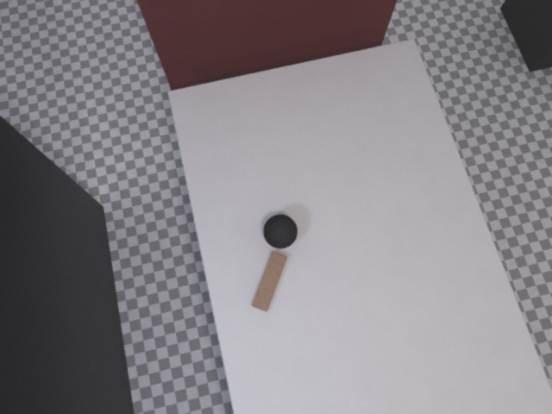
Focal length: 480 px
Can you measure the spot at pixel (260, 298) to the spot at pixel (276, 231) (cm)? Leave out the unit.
13.2
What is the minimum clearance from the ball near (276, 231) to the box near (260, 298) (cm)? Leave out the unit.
0.9
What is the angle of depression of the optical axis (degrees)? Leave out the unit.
73
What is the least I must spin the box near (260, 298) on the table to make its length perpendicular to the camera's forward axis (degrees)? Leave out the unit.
69
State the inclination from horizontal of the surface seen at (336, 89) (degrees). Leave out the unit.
0
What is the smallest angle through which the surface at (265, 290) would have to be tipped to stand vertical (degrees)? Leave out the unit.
90
